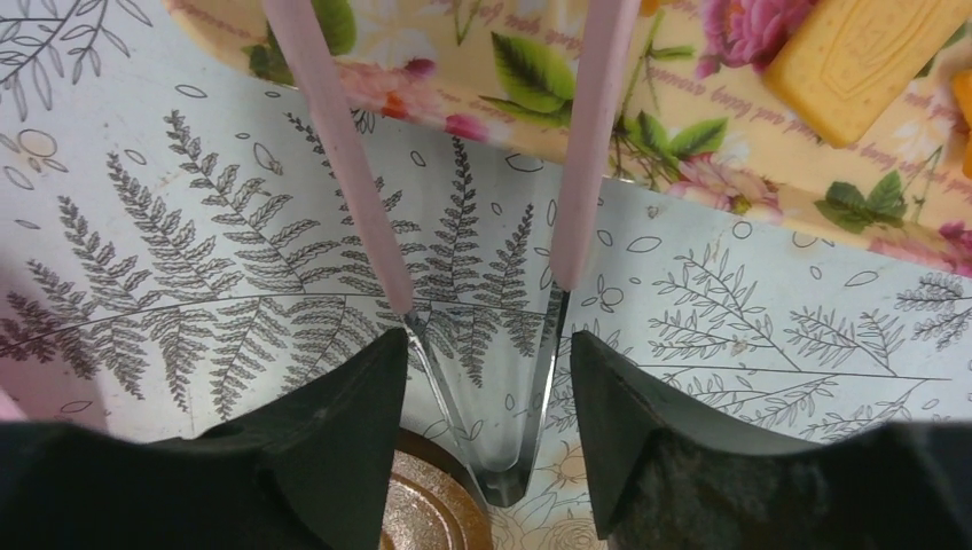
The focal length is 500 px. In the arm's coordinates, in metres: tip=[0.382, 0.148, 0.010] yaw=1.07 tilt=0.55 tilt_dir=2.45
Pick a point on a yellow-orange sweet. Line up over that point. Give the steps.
Yellow-orange sweet: pixel (862, 45)
Spot straight below the gripper: (486, 332)
Gap right in the image ≈ 0.095 m
Gap up in the image ≈ 0.081 m
Image right, in the arm's axes = (cos(yaw), sin(yaw)) = (cos(1.07), sin(1.07)) = (0.480, 0.877)
Image up, in the arm's axes = (-sin(yaw), cos(yaw)) = (-0.877, 0.480)
Move = gap right × image right + gap up × image up = 0.095 × (0.480, 0.877) + 0.081 × (-0.877, 0.480) = (-0.025, 0.122) m
Target = tip + move = (0.382, 0.148) + (-0.025, 0.122) = (0.357, 0.270) m
Distance to move = √((-0.025)² + 0.122²) = 0.125 m
Lined up to begin with (within 0.02 m)? 0.125 ≥ 0.02, so no
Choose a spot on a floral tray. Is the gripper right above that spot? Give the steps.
Floral tray: pixel (460, 65)
Spot straight below the gripper: (486, 332)
Gap right in the image ≈ -0.006 m
Gap up in the image ≈ 0.076 m
Image right, in the arm's axes = (cos(yaw), sin(yaw)) = (cos(1.07), sin(1.07)) = (0.480, 0.877)
Image up, in the arm's axes = (-sin(yaw), cos(yaw)) = (-0.877, 0.480)
Move = gap right × image right + gap up × image up = -0.006 × (0.480, 0.877) + 0.076 × (-0.877, 0.480) = (-0.070, 0.031) m
Target = tip + move = (0.382, 0.148) + (-0.070, 0.031) = (0.312, 0.179) m
Distance to move = √((-0.070)² + 0.031²) = 0.077 m
Lined up (within 0.02 m)? 0.077 ≥ 0.02, so no
